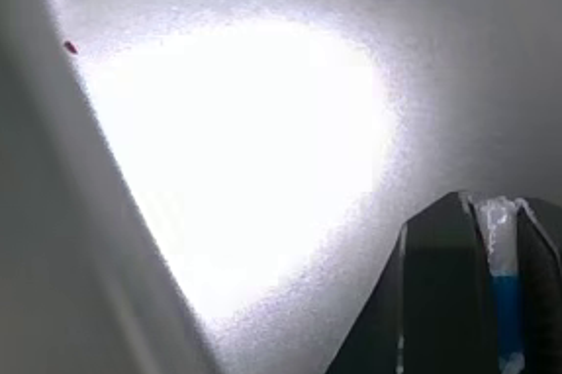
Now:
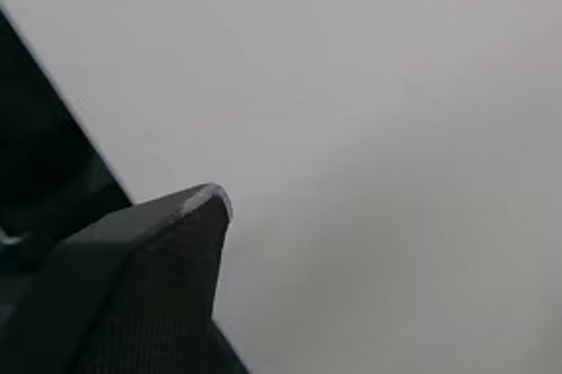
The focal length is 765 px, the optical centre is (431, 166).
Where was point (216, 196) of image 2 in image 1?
on the gripper
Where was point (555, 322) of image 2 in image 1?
out of view
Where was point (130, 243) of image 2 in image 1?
on the gripper
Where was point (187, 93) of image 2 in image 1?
out of view
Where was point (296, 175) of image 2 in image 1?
out of view
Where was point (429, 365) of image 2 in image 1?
out of view
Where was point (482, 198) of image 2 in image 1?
out of view
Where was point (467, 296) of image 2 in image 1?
out of view
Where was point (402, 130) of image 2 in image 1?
out of view
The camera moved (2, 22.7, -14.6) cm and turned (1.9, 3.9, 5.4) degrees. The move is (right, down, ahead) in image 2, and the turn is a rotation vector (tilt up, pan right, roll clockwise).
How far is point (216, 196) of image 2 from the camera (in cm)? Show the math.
Same point in image 1: it moves with the camera, so can't triangulate
Estimated depth ≈ 9.9 cm
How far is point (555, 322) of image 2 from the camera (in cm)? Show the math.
Same point in image 1: out of view, so can't triangulate
Estimated depth ≈ 15.4 cm
